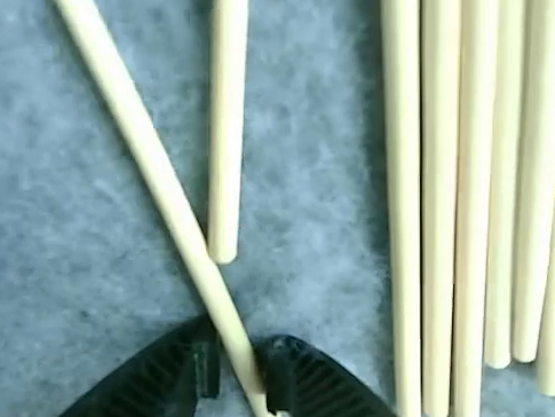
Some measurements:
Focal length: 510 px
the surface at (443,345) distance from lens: 14 centimeters
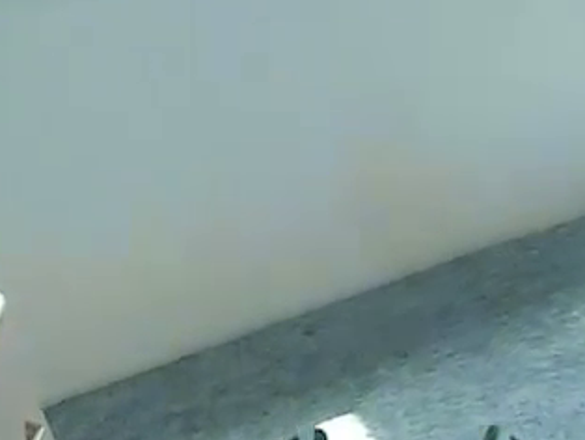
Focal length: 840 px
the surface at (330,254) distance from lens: 51 centimeters
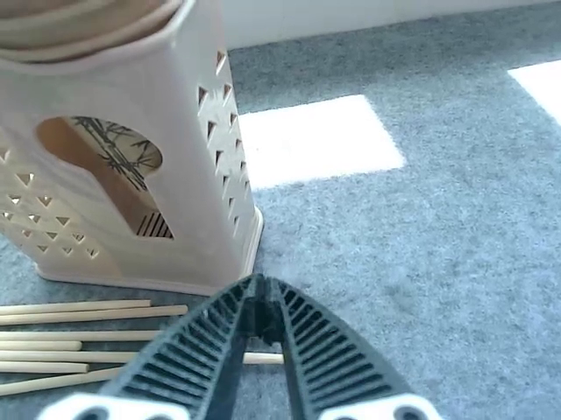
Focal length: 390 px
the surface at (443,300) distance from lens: 23 centimeters
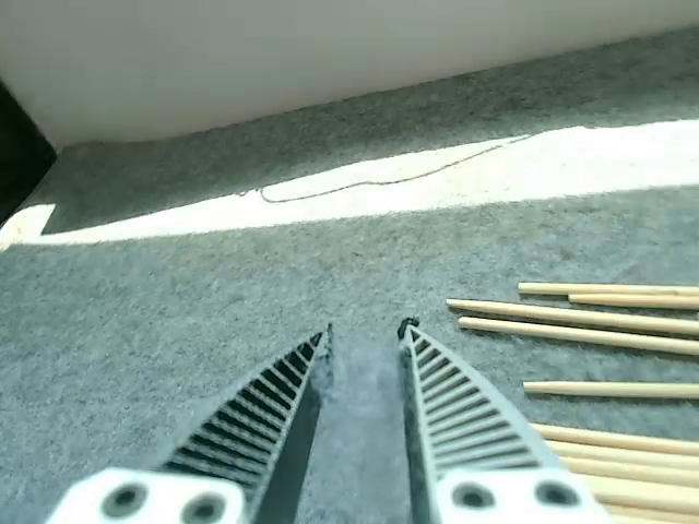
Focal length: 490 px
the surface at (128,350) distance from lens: 32 centimeters
